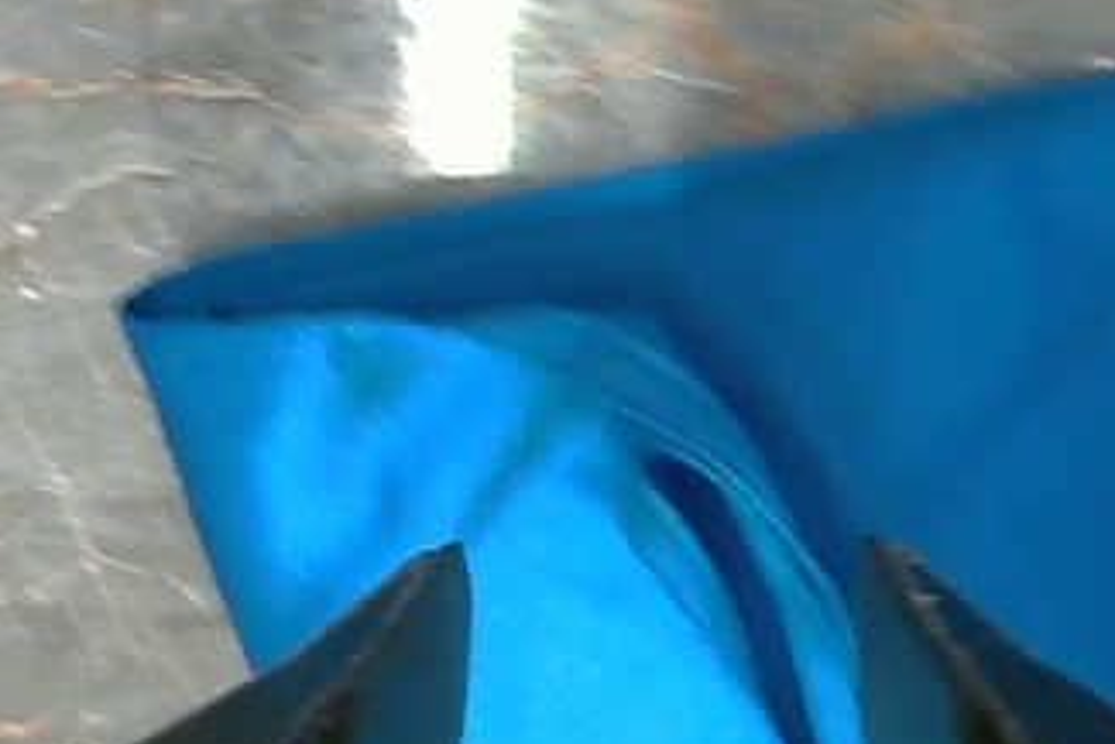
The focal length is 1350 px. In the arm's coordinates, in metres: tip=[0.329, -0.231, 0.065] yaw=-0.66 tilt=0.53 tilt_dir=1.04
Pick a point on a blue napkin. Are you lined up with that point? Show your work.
Blue napkin: at (955, 330)
Spot straight below the gripper: (689, 428)
Error right in the image ≈ 0.037 m
Error up in the image ≈ 0.014 m
Image right, in the arm's axes = (cos(yaw), sin(yaw)) = (cos(-0.66), sin(-0.66)) = (0.790, -0.613)
Image up, in the arm's axes = (-sin(yaw), cos(yaw)) = (0.613, 0.790)
Move = error right * image right + error up * image up = 0.037 * (0.790, -0.613) + 0.014 * (0.613, 0.790) = (0.038, -0.012) m
New position = tip + move = (0.329, -0.231) + (0.038, -0.012) = (0.367, -0.243) m
Length of the move = sqrt(0.038^2 + (-0.012)^2) = 0.040 m
Lined up (within 0.02 m)? 0.040 >= 0.02, so no
